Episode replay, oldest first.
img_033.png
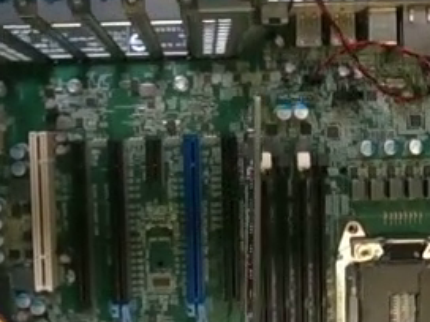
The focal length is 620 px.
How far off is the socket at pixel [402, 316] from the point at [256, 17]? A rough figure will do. 7 inches
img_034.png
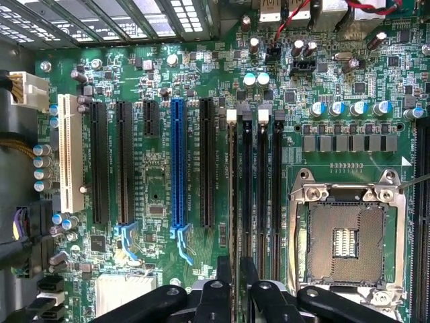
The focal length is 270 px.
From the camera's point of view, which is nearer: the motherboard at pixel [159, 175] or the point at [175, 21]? the point at [175, 21]
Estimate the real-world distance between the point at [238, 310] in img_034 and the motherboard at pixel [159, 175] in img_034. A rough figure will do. 4 inches
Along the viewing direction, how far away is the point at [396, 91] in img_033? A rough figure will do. 14 inches
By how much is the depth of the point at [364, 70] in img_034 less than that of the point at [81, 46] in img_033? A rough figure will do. 5 inches
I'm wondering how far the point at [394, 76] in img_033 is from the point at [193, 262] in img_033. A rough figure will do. 6 inches
